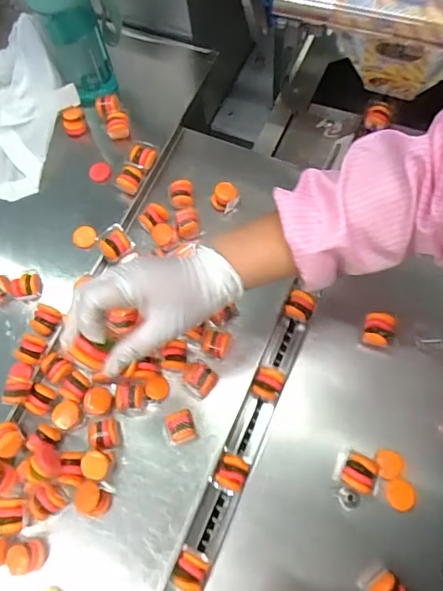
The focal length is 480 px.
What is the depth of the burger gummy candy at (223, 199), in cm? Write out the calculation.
Edge pixels: (224, 181), (224, 214)
Actual size ≈ 4.3 cm
Apparent size = 214 - 181 = 33 px
Depth = focal length × actual size / apparent size = 480 × 4.3 / 33 = 62.5 cm
